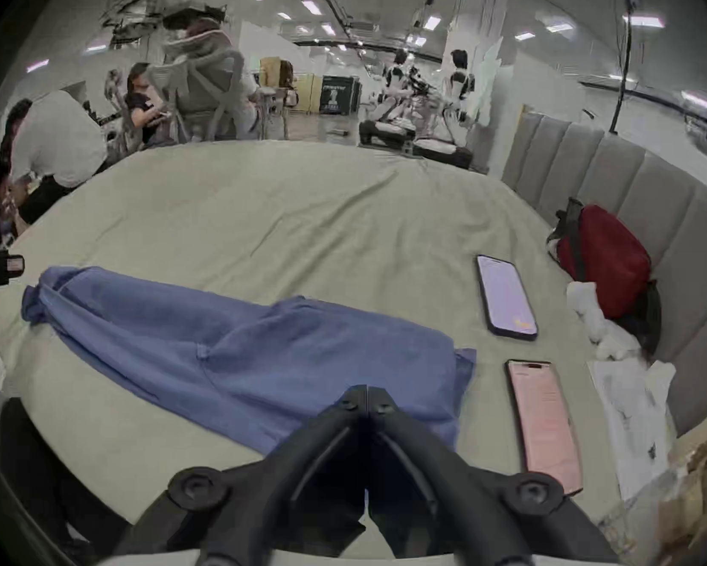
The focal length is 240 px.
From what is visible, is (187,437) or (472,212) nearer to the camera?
(187,437)

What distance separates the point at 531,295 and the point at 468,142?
3187 mm

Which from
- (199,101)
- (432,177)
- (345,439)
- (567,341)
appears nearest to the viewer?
(345,439)

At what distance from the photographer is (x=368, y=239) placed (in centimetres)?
37.1

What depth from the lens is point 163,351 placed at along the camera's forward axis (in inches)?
6.87

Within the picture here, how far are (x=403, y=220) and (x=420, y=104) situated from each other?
3448 mm

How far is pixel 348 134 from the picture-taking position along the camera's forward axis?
365.6cm

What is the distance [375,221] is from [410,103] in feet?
11.419

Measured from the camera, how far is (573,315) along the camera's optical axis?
0.285m

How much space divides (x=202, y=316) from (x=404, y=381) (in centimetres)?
18.8

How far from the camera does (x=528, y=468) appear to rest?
133 mm

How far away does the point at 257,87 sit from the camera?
0.899 m

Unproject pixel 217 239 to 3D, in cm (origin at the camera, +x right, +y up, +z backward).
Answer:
(-21.1, 6.7, -33.7)

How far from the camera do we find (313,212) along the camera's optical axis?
421 millimetres

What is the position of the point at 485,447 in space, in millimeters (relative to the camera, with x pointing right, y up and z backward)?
(112, -144, -159)

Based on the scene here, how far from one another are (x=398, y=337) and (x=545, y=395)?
0.596 ft

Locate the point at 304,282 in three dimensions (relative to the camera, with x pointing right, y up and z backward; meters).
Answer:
(-0.059, 0.001, -0.288)

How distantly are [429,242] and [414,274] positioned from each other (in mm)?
97

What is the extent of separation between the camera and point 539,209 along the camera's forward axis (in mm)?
615

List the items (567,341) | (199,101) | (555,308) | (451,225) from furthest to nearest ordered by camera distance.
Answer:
1. (199,101)
2. (451,225)
3. (555,308)
4. (567,341)

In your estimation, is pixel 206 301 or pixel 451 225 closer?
pixel 206 301

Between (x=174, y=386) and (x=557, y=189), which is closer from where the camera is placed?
(x=174, y=386)

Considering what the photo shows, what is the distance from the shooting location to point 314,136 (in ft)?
11.163
